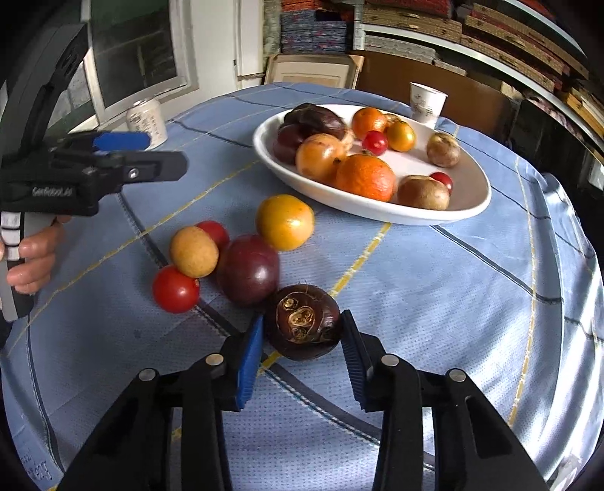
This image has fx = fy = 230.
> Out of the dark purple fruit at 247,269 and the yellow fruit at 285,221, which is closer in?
The dark purple fruit.
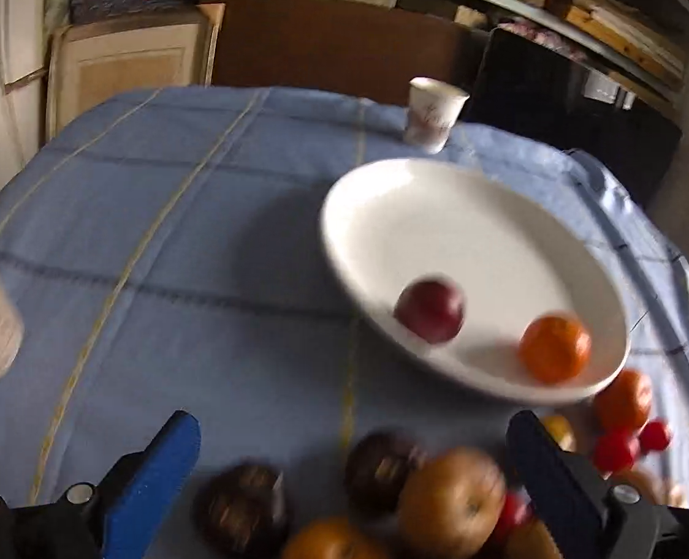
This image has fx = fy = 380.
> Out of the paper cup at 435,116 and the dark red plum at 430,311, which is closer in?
The dark red plum.
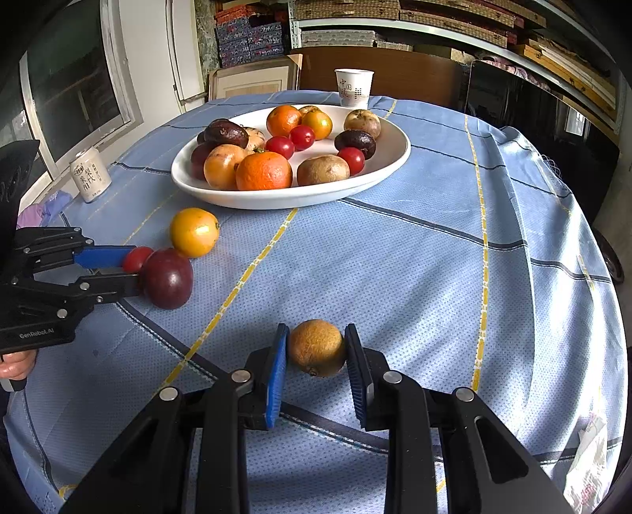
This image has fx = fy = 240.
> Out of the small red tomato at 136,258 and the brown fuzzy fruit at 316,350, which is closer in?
The brown fuzzy fruit.
